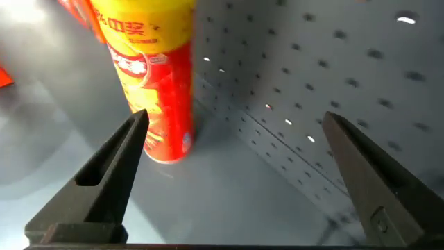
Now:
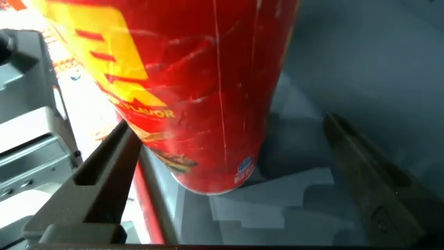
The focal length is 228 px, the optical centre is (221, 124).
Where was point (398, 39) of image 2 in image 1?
hidden
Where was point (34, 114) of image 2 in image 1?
out of view
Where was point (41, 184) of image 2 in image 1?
out of view
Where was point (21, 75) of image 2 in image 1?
out of view
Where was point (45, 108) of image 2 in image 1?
out of view
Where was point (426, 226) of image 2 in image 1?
on the gripper
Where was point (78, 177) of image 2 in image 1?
on the gripper
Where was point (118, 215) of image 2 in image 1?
on the gripper
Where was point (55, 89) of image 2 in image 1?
out of view
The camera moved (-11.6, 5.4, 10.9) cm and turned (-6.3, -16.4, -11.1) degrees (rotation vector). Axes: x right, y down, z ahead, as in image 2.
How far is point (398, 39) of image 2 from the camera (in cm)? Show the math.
In image 1: hidden, so can't triangulate
Depth ≈ 21.6 cm
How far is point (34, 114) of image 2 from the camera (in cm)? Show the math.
In image 1: out of view, so can't triangulate
Depth ≈ 31.8 cm
